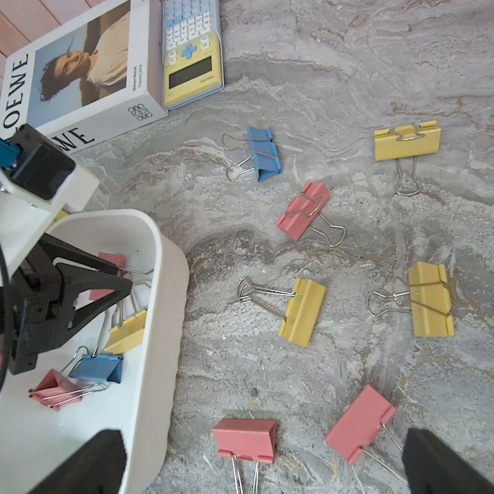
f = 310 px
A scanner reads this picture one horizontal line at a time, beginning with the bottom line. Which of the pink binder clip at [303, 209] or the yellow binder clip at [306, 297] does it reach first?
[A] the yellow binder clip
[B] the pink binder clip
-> A
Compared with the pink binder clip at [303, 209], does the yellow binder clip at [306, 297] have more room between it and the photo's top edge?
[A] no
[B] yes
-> B
